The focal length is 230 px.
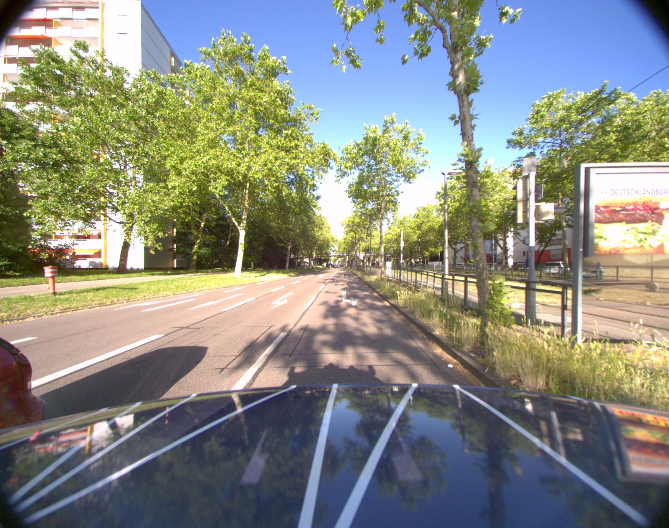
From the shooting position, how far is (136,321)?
776 cm

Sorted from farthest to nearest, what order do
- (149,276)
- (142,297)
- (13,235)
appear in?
(149,276)
(13,235)
(142,297)

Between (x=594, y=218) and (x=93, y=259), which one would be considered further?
(x=93, y=259)

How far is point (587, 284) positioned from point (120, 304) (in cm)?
1493

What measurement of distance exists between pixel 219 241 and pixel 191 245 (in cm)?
400

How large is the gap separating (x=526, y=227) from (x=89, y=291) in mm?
18058

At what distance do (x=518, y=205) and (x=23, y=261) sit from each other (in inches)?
990

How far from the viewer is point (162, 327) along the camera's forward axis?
22.5ft

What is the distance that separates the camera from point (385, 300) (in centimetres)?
954

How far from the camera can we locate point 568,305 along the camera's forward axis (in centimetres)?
344

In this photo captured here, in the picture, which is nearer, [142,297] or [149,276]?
[142,297]

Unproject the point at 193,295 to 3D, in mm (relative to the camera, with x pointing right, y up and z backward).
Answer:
(-8432, -1714, -13914)

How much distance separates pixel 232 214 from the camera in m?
27.3

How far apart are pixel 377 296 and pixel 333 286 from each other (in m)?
6.69

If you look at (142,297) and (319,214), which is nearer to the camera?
(142,297)

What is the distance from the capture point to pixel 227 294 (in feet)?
47.5

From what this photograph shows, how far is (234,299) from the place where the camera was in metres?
12.2

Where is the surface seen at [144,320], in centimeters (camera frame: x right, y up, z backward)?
(-643, -180, -790)

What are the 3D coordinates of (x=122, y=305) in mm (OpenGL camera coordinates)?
(-9480, -1721, -10458)

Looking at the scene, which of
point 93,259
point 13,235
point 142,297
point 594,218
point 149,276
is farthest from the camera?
point 93,259

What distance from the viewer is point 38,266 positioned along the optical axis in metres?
16.3

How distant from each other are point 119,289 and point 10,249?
24.5 ft

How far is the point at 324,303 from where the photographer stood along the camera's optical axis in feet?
33.3
